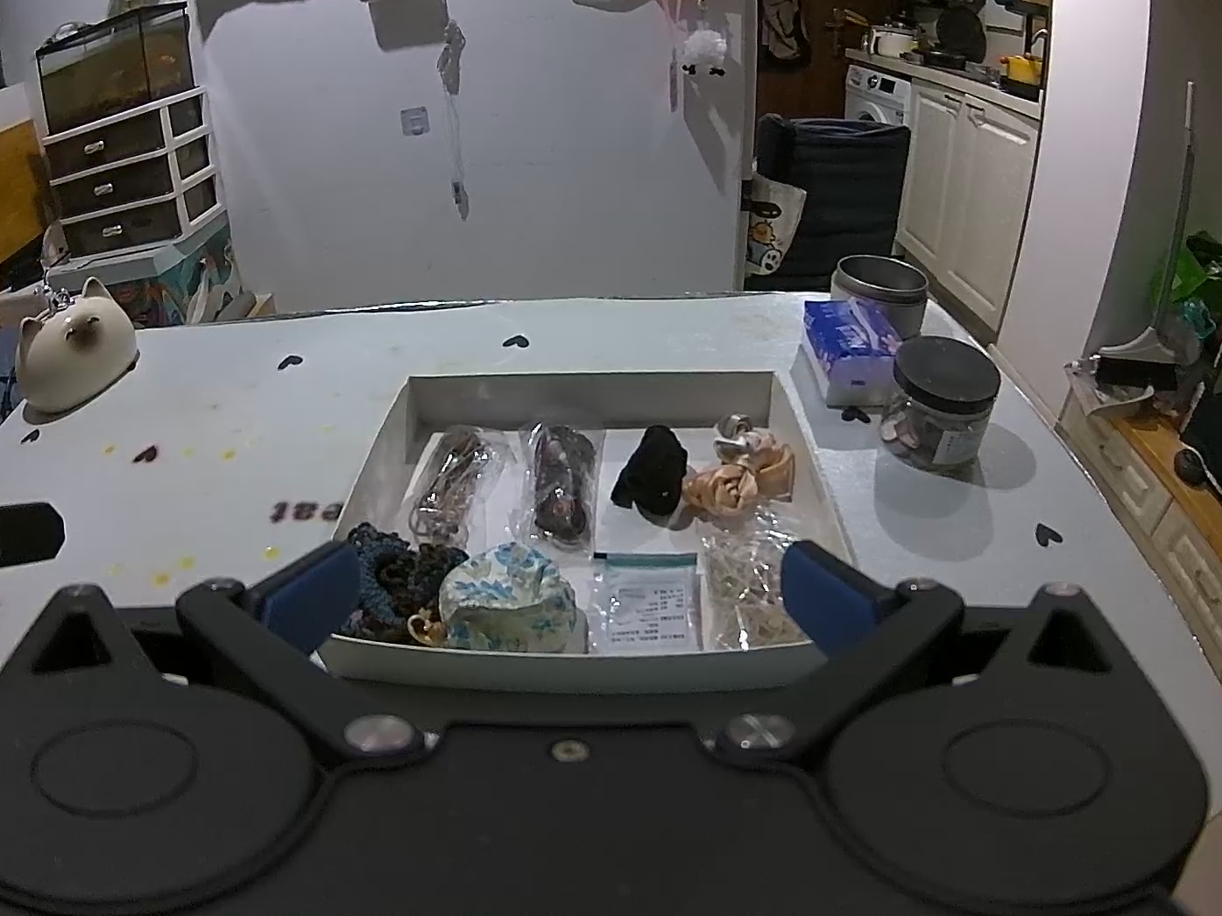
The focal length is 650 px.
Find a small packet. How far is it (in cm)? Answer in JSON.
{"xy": [641, 597], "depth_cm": 39.7}
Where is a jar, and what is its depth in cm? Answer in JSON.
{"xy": [943, 380], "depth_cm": 46.7}
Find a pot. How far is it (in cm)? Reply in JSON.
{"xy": [885, 281], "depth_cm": 68.3}
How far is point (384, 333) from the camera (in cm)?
73.0
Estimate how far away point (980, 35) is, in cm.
221.9
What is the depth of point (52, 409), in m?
0.60
